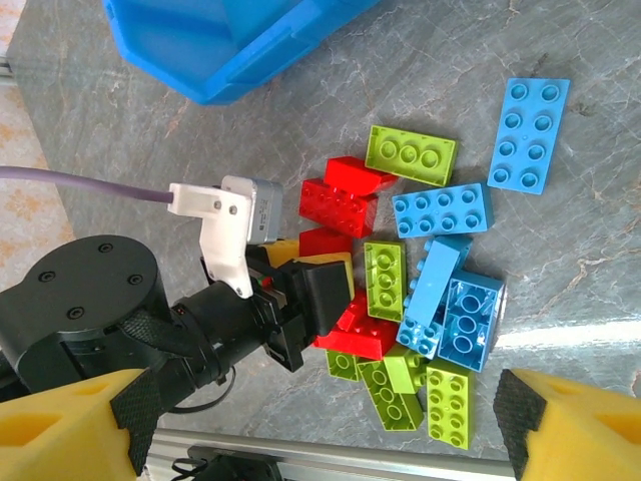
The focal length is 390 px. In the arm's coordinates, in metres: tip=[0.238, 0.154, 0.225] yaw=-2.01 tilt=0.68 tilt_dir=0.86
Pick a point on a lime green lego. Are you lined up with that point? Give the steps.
Lime green lego: at (451, 396)
Spot straight below the gripper: (524, 218)
Offset right in the image ≈ -0.028 m
Offset up in the image ≈ -0.139 m
Image right, in the arm's axes = (cos(yaw), sin(yaw)) = (cos(-2.01), sin(-2.01)) = (-0.425, -0.905)
Image up, in the arm's axes = (-sin(yaw), cos(yaw)) = (0.905, -0.425)
Move = offset right × image right + offset up × image up = -0.028 × (-0.425, -0.905) + (-0.139) × (0.905, -0.425) = (-0.114, 0.084) m
Goal = tip + move = (0.238, 0.154) + (-0.114, 0.084) = (0.124, 0.238) m
Distance to move = √((-0.114)² + 0.084²) = 0.142 m
Lined up (within 0.02 m)? 0.142 ≥ 0.02, so no
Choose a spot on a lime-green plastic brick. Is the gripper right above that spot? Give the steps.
Lime-green plastic brick: at (419, 157)
Spot straight below the gripper: (524, 218)
Offset right in the image ≈ -0.070 m
Offset up in the image ≈ 0.036 m
Image right, in the arm's axes = (cos(yaw), sin(yaw)) = (cos(-2.01), sin(-2.01)) = (-0.425, -0.905)
Image up, in the arm's axes = (-sin(yaw), cos(yaw)) = (0.905, -0.425)
Move = offset right × image right + offset up × image up = -0.070 × (-0.425, -0.905) + 0.036 × (0.905, -0.425) = (0.062, 0.048) m
Goal = tip + move = (0.238, 0.154) + (0.062, 0.048) = (0.300, 0.202) m
Distance to move = √(0.062² + 0.048²) = 0.078 m
Lined up (within 0.02 m)? 0.078 ≥ 0.02, so no
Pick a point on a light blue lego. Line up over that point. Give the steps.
Light blue lego: at (535, 100)
Spot straight below the gripper: (524, 218)
Offset right in the image ≈ 0.000 m
Offset up in the image ≈ 0.072 m
Image right, in the arm's axes = (cos(yaw), sin(yaw)) = (cos(-2.01), sin(-2.01)) = (-0.425, -0.905)
Image up, in the arm's axes = (-sin(yaw), cos(yaw)) = (0.905, -0.425)
Move = offset right × image right + offset up × image up = 0.000 × (-0.425, -0.905) + 0.072 × (0.905, -0.425) = (0.065, -0.031) m
Goal = tip + move = (0.238, 0.154) + (0.065, -0.031) = (0.303, 0.123) m
Distance to move = √(0.065² + (-0.031)²) = 0.072 m
Lined up already (within 0.02 m)? 0.072 ≥ 0.02, so no
